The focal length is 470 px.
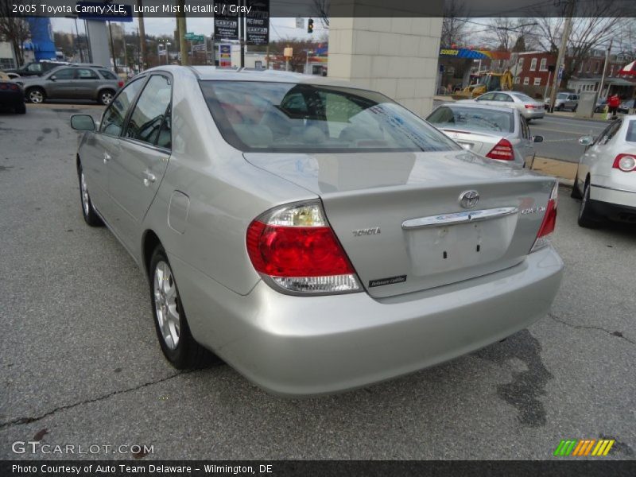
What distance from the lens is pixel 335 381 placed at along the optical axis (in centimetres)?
181

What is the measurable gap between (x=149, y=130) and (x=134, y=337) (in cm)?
130

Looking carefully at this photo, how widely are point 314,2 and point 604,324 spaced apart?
43024 millimetres

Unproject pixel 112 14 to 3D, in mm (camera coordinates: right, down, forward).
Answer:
(-13313, -14498, 30578)

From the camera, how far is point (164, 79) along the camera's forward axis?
120 inches

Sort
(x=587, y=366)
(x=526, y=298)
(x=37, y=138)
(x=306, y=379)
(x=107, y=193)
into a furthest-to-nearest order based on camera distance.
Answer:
1. (x=37, y=138)
2. (x=107, y=193)
3. (x=587, y=366)
4. (x=526, y=298)
5. (x=306, y=379)

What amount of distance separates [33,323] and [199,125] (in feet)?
5.87

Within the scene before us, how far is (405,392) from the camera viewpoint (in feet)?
8.38

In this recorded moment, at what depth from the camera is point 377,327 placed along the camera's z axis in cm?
180

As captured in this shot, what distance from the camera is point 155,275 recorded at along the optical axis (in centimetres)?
271

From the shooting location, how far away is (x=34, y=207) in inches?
225

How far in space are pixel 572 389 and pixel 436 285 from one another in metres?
1.28

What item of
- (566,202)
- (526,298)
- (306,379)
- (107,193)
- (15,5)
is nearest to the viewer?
(306,379)

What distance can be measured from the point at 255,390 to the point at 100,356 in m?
0.96

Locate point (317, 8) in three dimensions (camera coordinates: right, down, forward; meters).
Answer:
(-0.04, -20.78, 42.62)

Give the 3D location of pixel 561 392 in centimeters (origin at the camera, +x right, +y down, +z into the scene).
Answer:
(136, 86, 263)

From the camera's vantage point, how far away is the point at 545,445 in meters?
2.23

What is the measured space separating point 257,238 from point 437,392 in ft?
4.77

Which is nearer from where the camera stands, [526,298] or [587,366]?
[526,298]

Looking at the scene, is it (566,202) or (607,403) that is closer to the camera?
(607,403)

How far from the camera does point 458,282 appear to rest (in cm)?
212

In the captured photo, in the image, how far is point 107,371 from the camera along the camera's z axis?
2.60m

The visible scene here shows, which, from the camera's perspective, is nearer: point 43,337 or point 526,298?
point 526,298
